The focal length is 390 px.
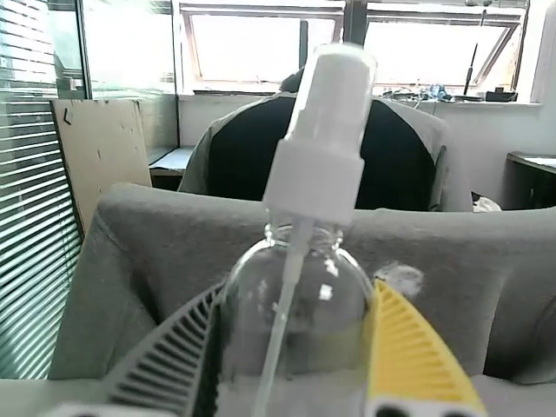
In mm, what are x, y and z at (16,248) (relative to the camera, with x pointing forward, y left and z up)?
(790, 530, -77)

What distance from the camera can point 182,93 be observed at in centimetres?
181.1

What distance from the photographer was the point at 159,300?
0.33 m

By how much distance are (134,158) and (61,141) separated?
335 mm

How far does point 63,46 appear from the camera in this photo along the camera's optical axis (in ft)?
2.96

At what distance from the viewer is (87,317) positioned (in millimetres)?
336

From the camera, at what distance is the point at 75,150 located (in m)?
0.91

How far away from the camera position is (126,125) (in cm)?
115.8

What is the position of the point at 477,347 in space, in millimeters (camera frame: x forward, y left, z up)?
(339, -170, -118)

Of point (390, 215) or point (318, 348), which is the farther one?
point (390, 215)

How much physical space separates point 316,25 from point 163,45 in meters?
0.79

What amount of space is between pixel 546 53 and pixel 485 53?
0.878 feet

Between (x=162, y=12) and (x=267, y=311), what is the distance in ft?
5.58

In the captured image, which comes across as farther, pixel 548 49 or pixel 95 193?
pixel 548 49

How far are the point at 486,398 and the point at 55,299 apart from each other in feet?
2.95

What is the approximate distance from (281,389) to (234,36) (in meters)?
2.08

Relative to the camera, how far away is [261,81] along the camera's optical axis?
203.1 cm

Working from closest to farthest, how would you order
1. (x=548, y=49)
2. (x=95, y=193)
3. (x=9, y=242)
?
(x=9, y=242) → (x=95, y=193) → (x=548, y=49)

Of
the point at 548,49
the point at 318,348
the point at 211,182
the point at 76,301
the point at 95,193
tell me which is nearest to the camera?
the point at 318,348

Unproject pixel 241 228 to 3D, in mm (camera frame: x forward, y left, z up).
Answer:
(275, 26, -13)

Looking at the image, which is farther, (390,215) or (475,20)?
(475,20)

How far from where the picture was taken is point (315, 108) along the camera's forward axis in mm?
102

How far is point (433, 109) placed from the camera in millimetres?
2007
